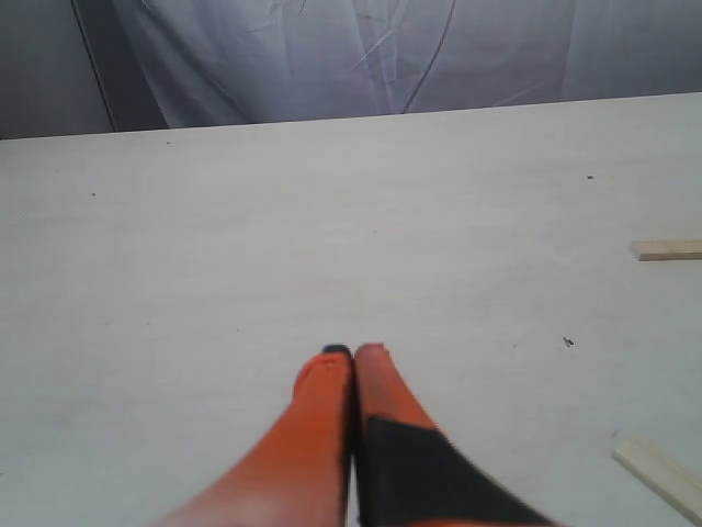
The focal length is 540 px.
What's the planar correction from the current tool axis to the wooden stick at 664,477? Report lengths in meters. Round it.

Shift 0.16 m to the right and 0.13 m down.

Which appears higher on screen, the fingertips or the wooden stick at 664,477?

The fingertips are higher in the image.

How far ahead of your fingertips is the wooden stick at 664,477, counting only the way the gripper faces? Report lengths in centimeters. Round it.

I'd say 11 cm.

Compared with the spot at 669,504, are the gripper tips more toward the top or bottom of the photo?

The gripper tips are nearer the top of the photo than the spot at 669,504.

